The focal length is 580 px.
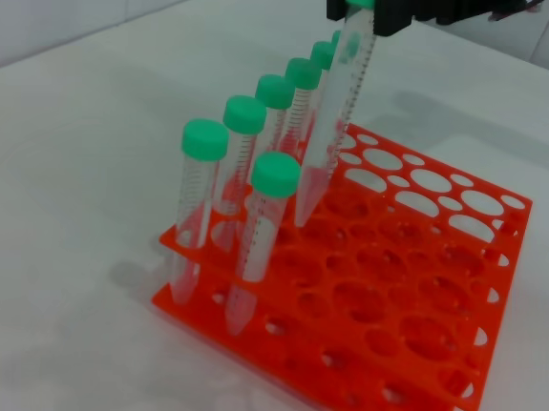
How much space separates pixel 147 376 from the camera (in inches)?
11.36

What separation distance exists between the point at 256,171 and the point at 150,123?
10.03 inches

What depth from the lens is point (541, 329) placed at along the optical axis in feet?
1.273

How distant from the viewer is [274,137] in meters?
0.334

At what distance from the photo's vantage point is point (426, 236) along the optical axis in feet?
1.184

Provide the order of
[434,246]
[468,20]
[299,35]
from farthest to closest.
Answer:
[468,20] → [299,35] → [434,246]

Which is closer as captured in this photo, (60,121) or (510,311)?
(510,311)

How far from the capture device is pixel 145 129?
470mm

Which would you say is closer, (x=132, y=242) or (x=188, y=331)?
(x=188, y=331)

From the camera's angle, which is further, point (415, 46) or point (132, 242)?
point (415, 46)

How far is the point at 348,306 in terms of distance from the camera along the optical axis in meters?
0.305

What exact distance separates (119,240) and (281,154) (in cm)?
15.1

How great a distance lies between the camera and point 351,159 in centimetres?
42.1

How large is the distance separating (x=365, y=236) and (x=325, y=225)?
24 millimetres

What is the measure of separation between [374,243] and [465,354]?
3.11 inches

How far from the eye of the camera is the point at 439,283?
1.075 feet

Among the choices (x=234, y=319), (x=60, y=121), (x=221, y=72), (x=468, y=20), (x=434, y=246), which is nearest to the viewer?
(x=234, y=319)

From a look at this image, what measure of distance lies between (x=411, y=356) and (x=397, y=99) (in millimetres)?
411

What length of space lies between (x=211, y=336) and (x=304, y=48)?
0.459 metres

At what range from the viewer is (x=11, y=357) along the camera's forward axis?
279mm

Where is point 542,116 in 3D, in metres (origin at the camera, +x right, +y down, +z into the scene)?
(0.306, -0.101, 0.682)

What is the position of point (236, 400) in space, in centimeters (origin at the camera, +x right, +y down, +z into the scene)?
(-1.9, 9.8, 28.9)

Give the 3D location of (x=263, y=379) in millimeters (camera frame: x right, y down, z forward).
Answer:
(-6, 91, 303)
